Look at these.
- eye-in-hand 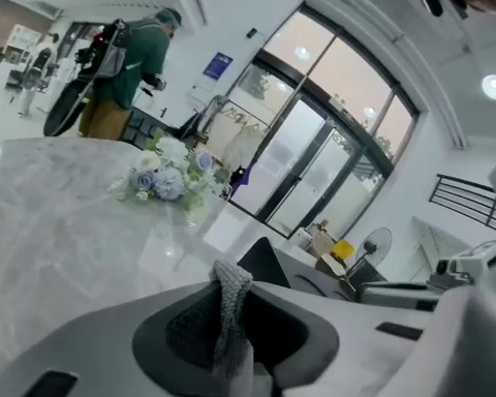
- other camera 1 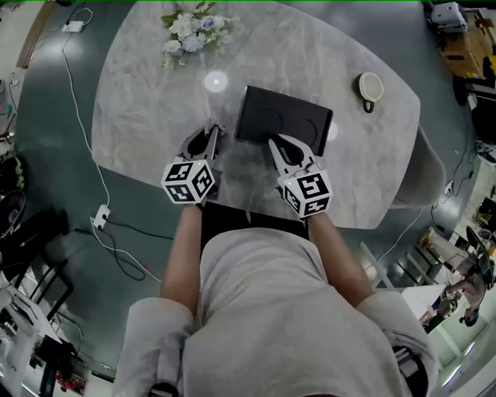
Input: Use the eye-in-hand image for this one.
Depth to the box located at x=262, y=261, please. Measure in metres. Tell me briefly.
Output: About 0.20 metres.
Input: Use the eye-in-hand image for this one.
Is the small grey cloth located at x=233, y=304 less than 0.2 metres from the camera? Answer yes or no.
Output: Yes.
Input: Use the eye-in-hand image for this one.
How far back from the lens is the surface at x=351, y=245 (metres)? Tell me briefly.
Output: Around 2.71 metres.
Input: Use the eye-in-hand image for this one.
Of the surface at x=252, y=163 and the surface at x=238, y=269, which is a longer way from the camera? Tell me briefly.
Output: That would be the surface at x=252, y=163.
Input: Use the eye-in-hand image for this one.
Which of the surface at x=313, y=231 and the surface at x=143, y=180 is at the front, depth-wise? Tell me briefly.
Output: The surface at x=143, y=180.
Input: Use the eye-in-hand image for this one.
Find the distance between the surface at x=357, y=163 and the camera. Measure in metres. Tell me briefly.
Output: Approximately 2.71 metres.
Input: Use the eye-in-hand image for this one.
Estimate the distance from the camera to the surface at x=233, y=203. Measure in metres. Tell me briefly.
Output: Close to 2.88 metres.
